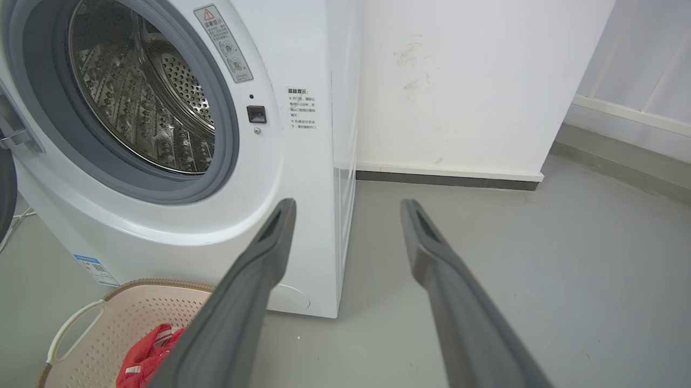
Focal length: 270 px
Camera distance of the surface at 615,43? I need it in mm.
1073 mm

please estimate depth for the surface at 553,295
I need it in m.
0.642 m

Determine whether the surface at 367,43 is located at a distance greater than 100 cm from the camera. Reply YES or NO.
NO

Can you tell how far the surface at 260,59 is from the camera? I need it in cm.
29.7 cm

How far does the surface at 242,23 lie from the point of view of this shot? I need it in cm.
27.5 cm

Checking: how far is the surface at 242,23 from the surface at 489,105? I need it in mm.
809 mm

